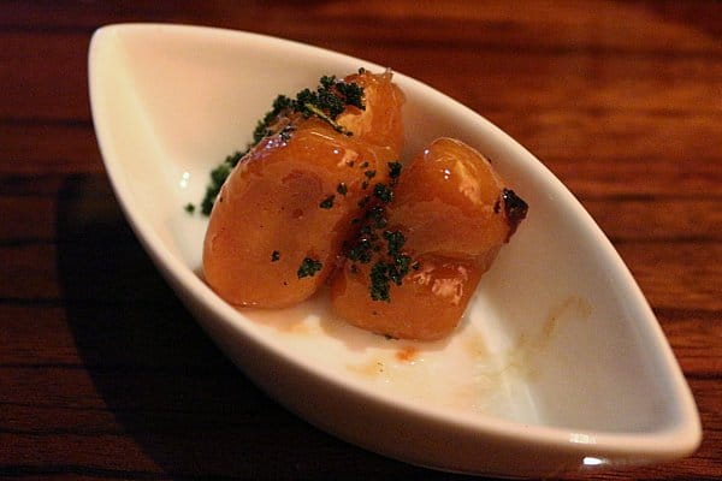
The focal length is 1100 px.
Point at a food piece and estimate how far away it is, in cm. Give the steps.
Pixel: (300, 194)
Edge pixels: (225, 300), (386, 73)
Size in the image = √((386 − 225)² + (300 − 73)²) = 278 px
Actual size ≈ 5.1 cm
Distance = focal length × actual size ÷ size in the image = 1100 × 5.1 ÷ 278 = 20.2 cm
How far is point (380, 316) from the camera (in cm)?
20.7
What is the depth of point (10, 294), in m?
0.22
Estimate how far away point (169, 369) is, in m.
0.21
